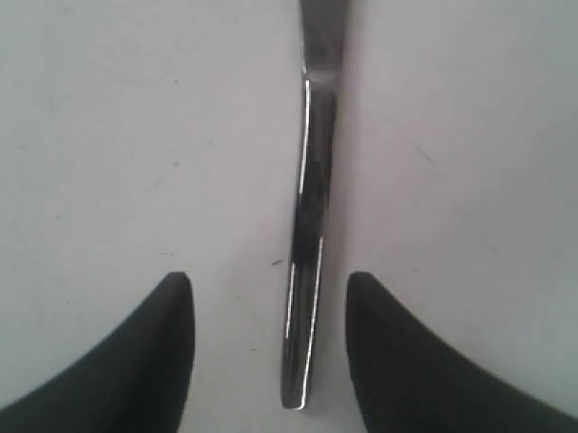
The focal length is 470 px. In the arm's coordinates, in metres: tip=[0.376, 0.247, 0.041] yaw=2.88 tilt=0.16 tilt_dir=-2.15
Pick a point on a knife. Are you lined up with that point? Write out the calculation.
Knife: at (322, 16)
Where the gripper would land: (262, 279)
Gap right in the image ≈ 0.017 m
Gap up in the image ≈ 0.084 m
Image right, in the arm's axes = (cos(yaw), sin(yaw)) = (cos(2.88), sin(2.88)) = (-0.966, 0.259)
Image up, in the arm's axes = (-sin(yaw), cos(yaw)) = (-0.259, -0.966)
Move = gap right × image right + gap up × image up = 0.017 × (-0.966, 0.259) + 0.084 × (-0.259, -0.966) = (-0.038, -0.077) m
New position = tip + move = (0.376, 0.247) + (-0.038, -0.077) = (0.338, 0.170) m
Length of the move = √((-0.038)² + (-0.077)²) = 0.086 m
Lined up (within 0.02 m)? 0.086 ≥ 0.02, so no
